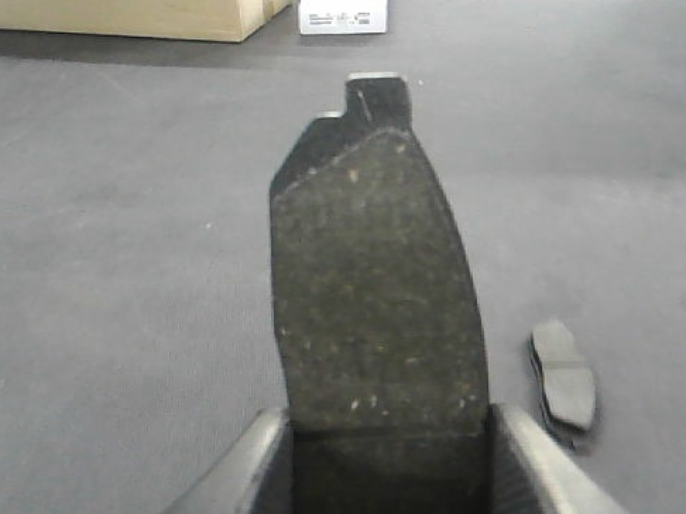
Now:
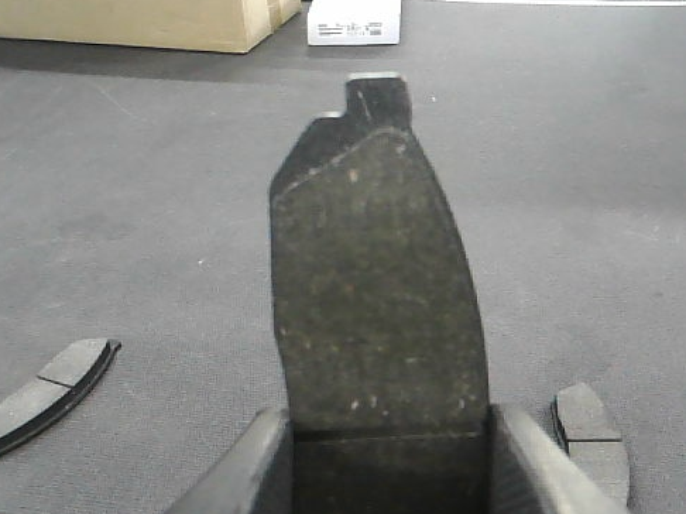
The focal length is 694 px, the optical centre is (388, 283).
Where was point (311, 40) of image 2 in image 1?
[302, 29]
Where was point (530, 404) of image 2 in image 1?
[509, 341]
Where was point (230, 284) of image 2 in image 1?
[236, 244]
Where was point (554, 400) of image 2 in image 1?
[530, 335]
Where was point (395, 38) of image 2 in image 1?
[383, 27]
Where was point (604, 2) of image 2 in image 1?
out of view
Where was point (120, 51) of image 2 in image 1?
[120, 41]
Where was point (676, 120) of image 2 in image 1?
[647, 99]
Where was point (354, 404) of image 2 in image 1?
moved
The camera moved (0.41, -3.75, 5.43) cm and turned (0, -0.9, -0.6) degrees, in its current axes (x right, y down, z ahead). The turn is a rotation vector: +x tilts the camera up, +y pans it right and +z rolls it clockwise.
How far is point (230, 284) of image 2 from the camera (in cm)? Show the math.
Match in image 1: (236, 244)
Lens distortion: small
Without the rotation = (236, 244) rotated by (0, 0.9, 0.6) degrees = (248, 243)
Shift in y = 243 − 284 = -41 px
Pixels from centre = 243 − 283 = -40 px
Depth = (focal length × move down − pixels from centre × move ahead) / shift = (694 × (-3.75) − (-40) × 5.43) / (-41) = (-2602.5 − (-217.2)) / (-41) = -2385.3 / (-41) = 58.2 cm
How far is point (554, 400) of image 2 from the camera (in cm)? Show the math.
Match in image 1: (530, 335)
Lens distortion: small
Without the rotation = (530, 335) rotated by (0, 0.9, 0.6) degrees = (541, 337)
Shift in y = 337 − 400 = -63 px
Pixels from centre = 337 − 283 = 54 px
Depth = (focal length × move down − pixels from centre × move ahead) / shift = (694 × (-3.75) − 54 × 5.43) / (-63) = (-2602.5 − 293.22) / (-63) = -2895.72 / (-63) = 46.0 cm
